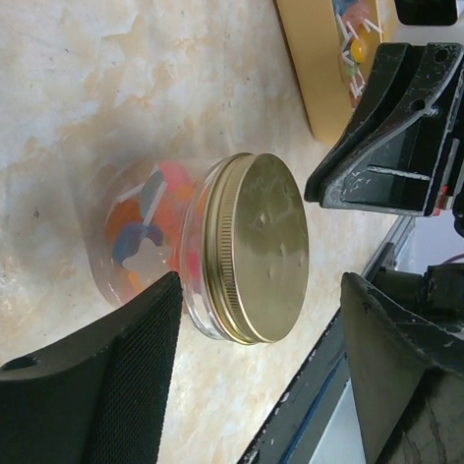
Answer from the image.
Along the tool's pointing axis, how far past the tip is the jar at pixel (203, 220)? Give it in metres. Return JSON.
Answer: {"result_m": 0.023}
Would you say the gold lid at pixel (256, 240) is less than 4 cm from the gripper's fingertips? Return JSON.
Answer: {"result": true}
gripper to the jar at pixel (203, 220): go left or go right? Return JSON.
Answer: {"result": "left"}
